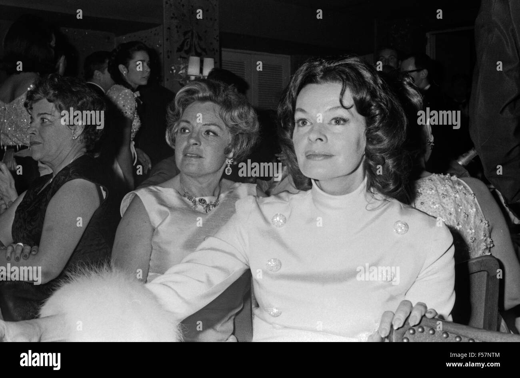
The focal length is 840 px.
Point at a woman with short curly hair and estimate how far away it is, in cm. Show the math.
Position in the image: (191, 198)
Edges: (185, 339), (212, 82)
Size in pixels = √((212 − 185)² + (339 − 82)²) = 258 px
True size ≈ 76.2 cm
Distance = focal length × true size / size in pixels = 840 × 76.2 / 258 = 248.1 cm
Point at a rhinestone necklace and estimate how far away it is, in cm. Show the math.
Position in the image: (201, 200)
Edges: (179, 193), (219, 203)
Size in pixels = √((219 − 179)² + (203 − 193)²) = 41 px
True size ≈ 12.3 cm
Distance = focal length × true size / size in pixels = 840 × 12.3 / 41 = 252.0 cm
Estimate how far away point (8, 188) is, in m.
2.81
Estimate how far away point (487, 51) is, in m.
1.90
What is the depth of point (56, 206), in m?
2.38
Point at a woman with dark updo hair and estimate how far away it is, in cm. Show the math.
Position in the image: (127, 104)
Edges: (127, 188), (129, 42)
Size in pixels = √((129 − 127)² + (188 − 42)²) = 146 px
True size ≈ 57.9 cm
Distance = focal length × true size / size in pixels = 840 × 57.9 / 146 = 333.1 cm
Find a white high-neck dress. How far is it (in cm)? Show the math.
Position in the image: (318, 265)
Edges: (145, 285), (451, 256)
Size in pixels = √((451 − 145)² + (285 − 256)²) = 307 px
True size ≈ 74.6 cm
Distance = focal length × true size / size in pixels = 840 × 74.6 / 307 = 204.1 cm
